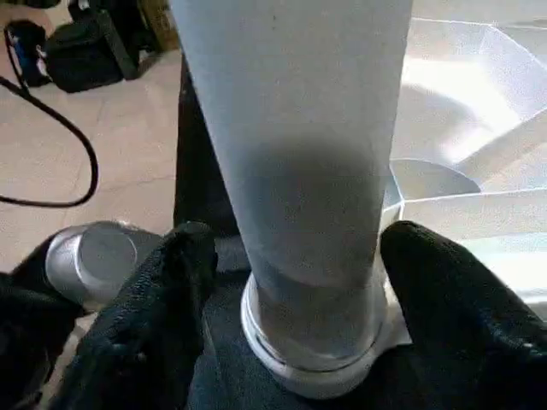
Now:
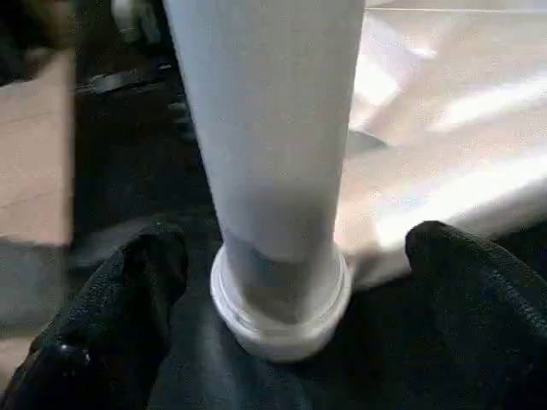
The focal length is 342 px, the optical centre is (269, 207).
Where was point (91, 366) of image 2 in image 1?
on the gripper
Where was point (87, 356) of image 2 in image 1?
on the gripper
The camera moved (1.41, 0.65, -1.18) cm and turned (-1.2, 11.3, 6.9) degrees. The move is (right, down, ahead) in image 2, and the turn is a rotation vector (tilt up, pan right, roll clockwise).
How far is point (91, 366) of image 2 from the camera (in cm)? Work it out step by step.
Same point in image 1: it moves with the camera, so can't triangulate
Estimated depth ≈ 5.7 cm
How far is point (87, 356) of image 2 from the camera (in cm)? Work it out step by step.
Same point in image 1: it moves with the camera, so can't triangulate
Estimated depth ≈ 5.7 cm
